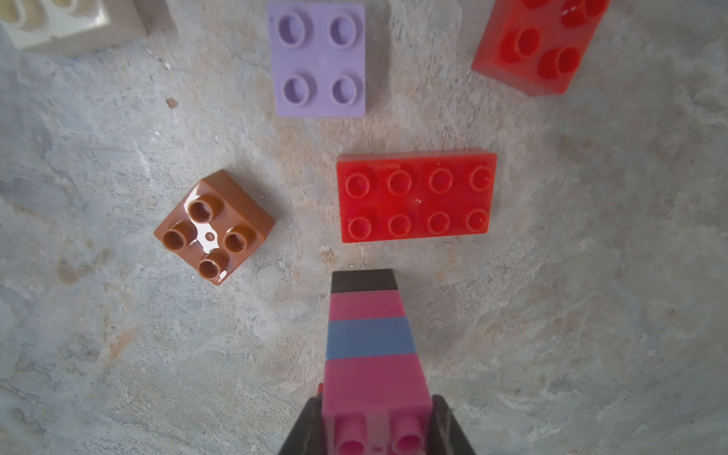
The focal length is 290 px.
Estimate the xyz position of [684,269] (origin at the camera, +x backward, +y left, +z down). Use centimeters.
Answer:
(-14.6, -16.6, 2.0)

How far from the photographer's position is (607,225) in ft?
0.447

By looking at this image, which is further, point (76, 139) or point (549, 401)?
point (549, 401)

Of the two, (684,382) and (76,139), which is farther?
(684,382)

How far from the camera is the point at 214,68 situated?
10.9 centimetres

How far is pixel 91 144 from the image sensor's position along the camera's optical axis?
0.116m

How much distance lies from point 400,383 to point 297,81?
0.091m

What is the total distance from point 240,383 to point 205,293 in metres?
0.056

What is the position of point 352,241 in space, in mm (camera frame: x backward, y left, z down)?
(-112, 4, 5)

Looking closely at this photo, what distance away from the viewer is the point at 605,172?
0.127 meters

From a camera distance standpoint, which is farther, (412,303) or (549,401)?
(549,401)

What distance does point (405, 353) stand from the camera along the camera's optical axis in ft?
0.312

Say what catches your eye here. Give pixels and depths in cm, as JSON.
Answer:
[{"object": "red eight-stud oblong brick", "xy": [415, 196], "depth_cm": 10.5}]

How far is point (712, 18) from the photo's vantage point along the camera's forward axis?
0.109 m

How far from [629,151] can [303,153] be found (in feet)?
0.454

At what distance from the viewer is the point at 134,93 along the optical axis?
111 millimetres

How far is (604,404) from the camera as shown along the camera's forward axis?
0.180 meters

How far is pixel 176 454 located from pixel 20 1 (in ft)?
0.700
